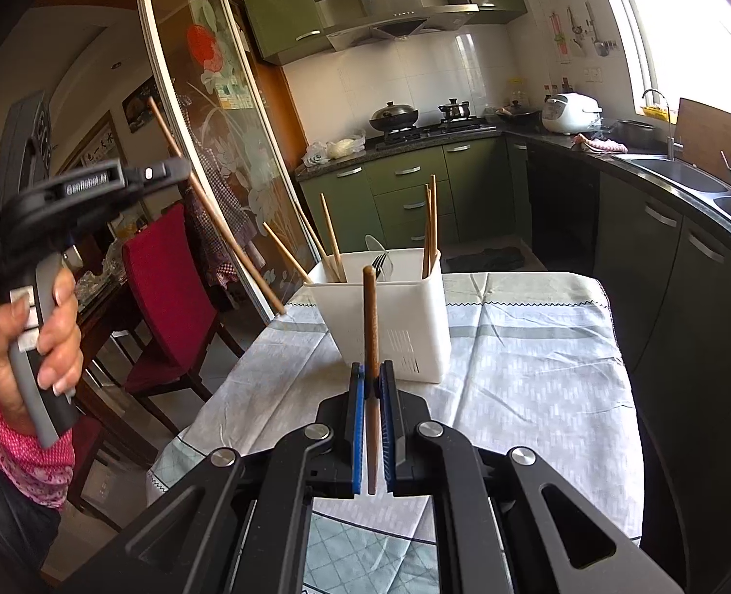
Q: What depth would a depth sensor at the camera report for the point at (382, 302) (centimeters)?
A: It's about 29.4cm away.
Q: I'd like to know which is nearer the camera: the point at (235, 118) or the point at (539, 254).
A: I'd say the point at (235, 118).
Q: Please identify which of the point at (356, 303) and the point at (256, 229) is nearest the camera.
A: That's the point at (356, 303).
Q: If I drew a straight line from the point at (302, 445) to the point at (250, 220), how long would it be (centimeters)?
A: They're about 121.1cm apart.
